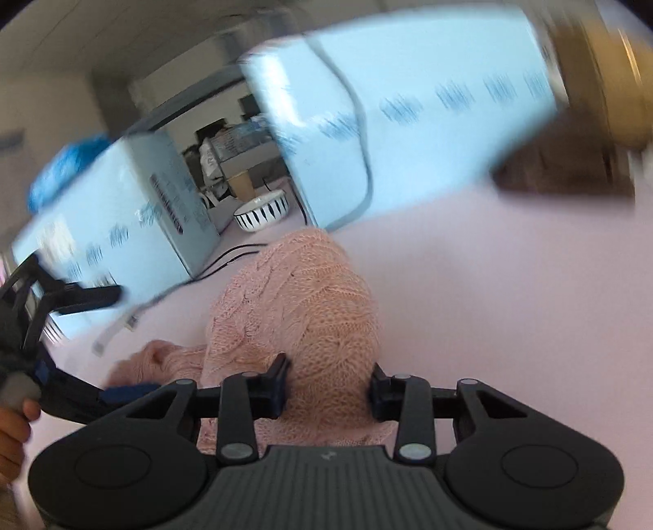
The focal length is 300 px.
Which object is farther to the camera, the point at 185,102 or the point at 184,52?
the point at 184,52

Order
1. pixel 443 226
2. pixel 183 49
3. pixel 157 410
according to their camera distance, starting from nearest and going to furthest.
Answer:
pixel 157 410 < pixel 443 226 < pixel 183 49

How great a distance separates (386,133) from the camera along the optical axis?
368 millimetres

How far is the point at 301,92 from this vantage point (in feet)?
1.091

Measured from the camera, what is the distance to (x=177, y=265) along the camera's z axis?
18.65 inches

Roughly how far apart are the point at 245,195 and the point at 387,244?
2.205 ft

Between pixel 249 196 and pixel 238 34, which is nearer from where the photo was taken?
pixel 238 34

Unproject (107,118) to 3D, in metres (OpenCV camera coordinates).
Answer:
(-2.511, -1.945, 2.388)

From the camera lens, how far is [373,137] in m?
0.370

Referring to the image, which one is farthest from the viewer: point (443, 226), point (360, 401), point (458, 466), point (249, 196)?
point (249, 196)

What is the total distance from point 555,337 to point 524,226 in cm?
17.5

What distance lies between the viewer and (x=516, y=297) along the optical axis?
0.213 metres

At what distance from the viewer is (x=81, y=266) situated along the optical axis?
0.463 metres

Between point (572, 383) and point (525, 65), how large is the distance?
47.1cm

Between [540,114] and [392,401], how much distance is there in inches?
20.62

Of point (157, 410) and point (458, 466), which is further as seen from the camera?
point (157, 410)

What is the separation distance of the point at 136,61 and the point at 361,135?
155.47 inches

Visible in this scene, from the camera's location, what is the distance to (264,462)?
0.171ft

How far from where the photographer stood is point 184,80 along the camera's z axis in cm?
281.9

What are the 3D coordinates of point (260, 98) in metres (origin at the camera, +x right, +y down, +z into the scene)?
(-0.088, -0.248, 0.333)

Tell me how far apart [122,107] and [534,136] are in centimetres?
414.7

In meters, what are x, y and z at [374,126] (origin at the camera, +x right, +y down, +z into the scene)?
(0.061, -0.217, 0.362)

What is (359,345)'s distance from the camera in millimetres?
115
